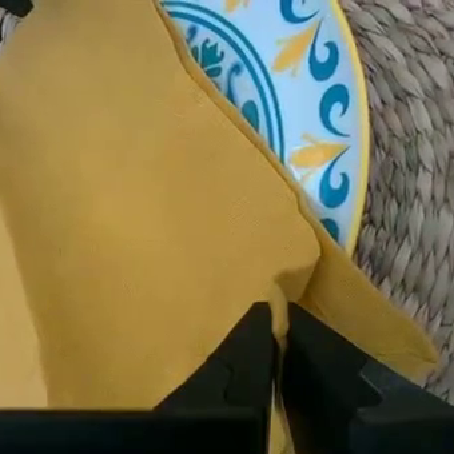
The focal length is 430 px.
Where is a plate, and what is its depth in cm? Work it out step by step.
Pixel: (271, 46)
Edge pixels: (255, 128), (355, 50)
Apparent size = √((355 − 255)² + (128 − 50)²) = 127 px
True size ≈ 4.0 cm
Distance from the camera = focal length × true size ÷ apparent size = 430 × 4.0 ÷ 127 = 13.5 cm
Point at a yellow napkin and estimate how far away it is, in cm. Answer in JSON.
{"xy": [119, 222], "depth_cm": 17.7}
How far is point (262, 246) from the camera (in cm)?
13.7
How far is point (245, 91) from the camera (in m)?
0.155
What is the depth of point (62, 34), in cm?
20.0
